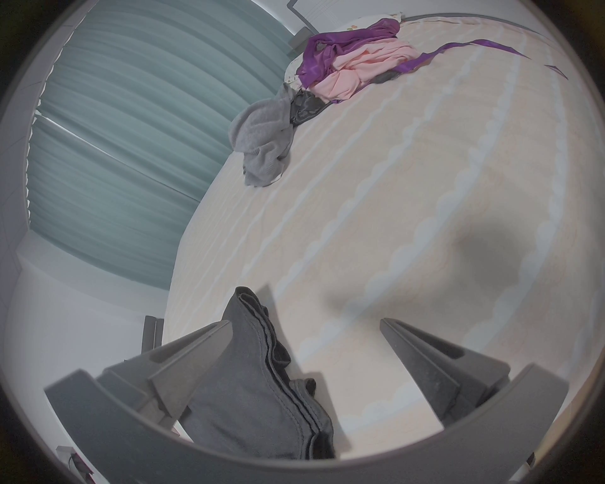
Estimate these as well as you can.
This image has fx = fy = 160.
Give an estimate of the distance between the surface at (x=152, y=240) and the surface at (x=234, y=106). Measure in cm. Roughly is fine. 164 cm
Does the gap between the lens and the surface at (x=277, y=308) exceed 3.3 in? Yes
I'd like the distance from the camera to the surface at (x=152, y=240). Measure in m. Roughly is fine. 1.46 m
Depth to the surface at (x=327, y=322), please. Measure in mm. 135 mm
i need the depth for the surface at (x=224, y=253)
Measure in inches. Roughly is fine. 14 in
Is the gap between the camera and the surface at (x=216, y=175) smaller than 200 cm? Yes
